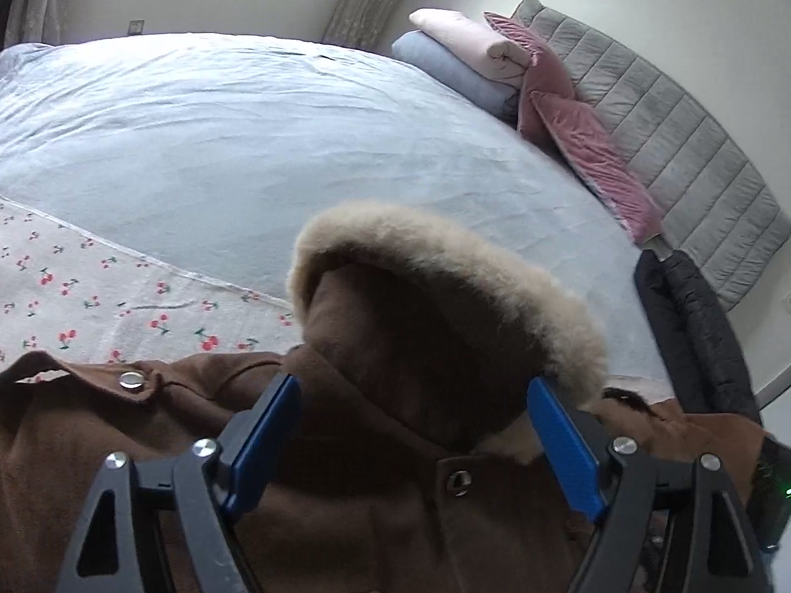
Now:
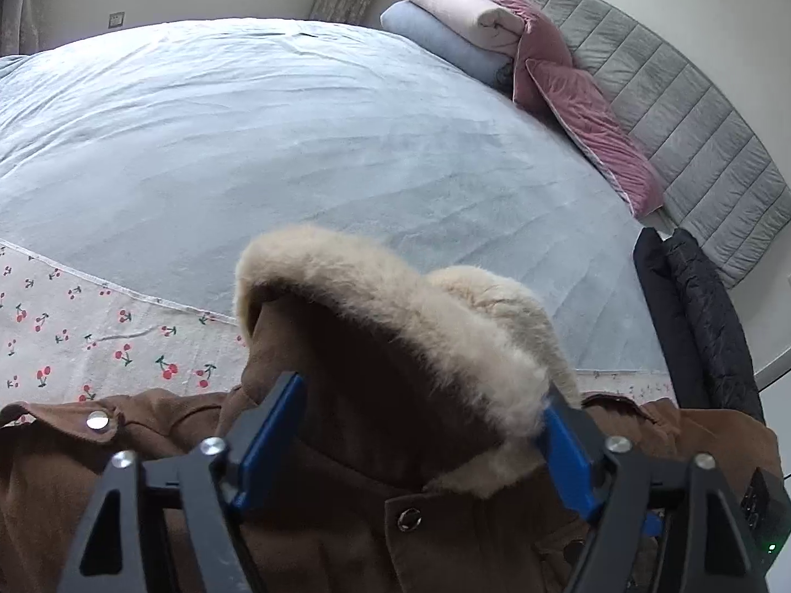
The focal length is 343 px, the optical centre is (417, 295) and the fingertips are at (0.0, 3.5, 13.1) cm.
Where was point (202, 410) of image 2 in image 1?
[260, 365]
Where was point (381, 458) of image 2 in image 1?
[436, 418]
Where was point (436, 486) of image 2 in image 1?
[483, 450]
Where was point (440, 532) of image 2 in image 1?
[487, 498]
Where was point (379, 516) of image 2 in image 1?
[431, 479]
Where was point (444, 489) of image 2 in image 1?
[490, 453]
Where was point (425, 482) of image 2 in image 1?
[473, 445]
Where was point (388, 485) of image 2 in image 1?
[441, 447]
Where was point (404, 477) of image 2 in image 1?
[455, 439]
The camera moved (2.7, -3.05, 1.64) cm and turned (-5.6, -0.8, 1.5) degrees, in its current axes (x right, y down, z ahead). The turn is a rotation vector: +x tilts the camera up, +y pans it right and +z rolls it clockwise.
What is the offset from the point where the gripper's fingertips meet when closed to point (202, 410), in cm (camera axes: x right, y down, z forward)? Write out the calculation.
Match in image 1: (260, 365)
Lens distortion: too large to triangulate
Depth by eye ≈ 14.6 cm
Right of the camera ≈ -11.3 cm
Down from the camera ≈ 6.0 cm
From the fingertips = (right, down, depth) − fingertips = (-11.3, 6.0, 14.6) − (0.0, 3.5, 13.1) = (-11.3, 2.5, 1.5) cm
Between the fingers? no
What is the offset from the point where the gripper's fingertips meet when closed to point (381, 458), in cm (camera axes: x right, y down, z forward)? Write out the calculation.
Match in image 1: (436, 418)
Lens distortion: too large to triangulate
Depth by eye ≈ 13.7 cm
Right of the camera ≈ -1.5 cm
Down from the camera ≈ 7.1 cm
From the fingertips = (right, down, depth) − fingertips = (-1.5, 7.1, 13.7) − (0.0, 3.5, 13.1) = (-1.5, 3.6, 0.6) cm
Between the fingers? no
